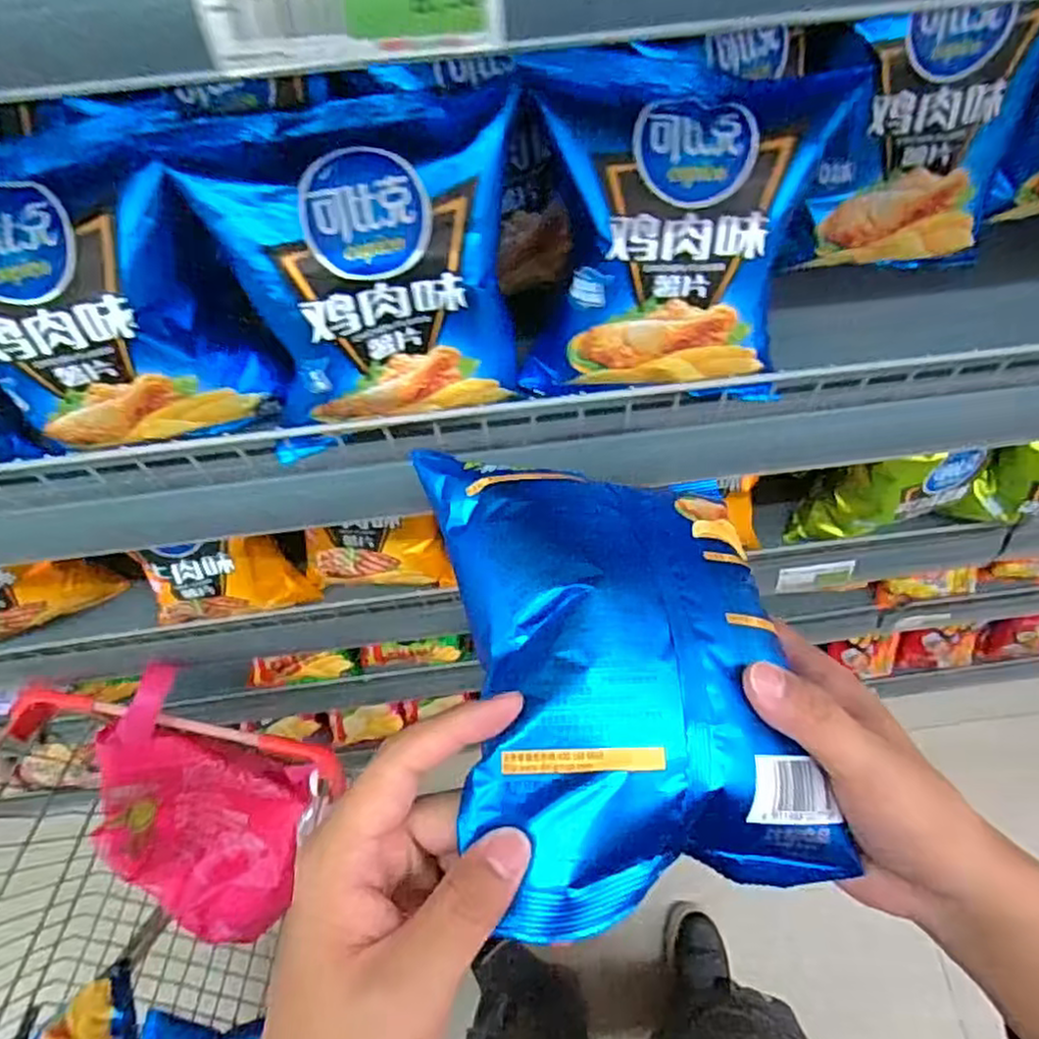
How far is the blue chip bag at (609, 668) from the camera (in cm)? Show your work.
Endpoints: (447, 454), (561, 944)
Actual size ≈ 19.2 cm
Apparent size = sqrt((561 - 447)^2 + (944 - 454)^2) = 503 px
Focal length ≈ 700 px
Distance from the camera = focal length * actual size / apparent size = 700 * 19.2 / 503 = 26.7 cm
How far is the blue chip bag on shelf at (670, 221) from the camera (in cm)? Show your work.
Endpoints: (677, 57), (677, 383)
Actual size ≈ 18.0 cm
Apparent size = 383 - 57 = 326 px
Distance from the camera = focal length * actual size / apparent size = 700 * 18.0 / 326 = 38.7 cm
